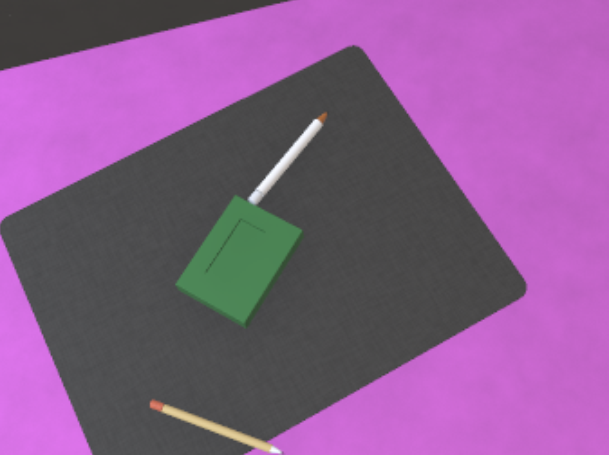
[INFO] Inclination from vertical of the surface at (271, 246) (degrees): 89
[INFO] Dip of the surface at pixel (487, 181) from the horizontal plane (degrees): 0
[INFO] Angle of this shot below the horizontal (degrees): 67
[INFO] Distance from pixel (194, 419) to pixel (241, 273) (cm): 13.9
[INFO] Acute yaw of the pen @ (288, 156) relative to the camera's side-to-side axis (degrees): 53
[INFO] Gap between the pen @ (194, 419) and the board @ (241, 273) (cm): 9.0
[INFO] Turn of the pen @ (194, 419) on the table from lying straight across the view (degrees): 20
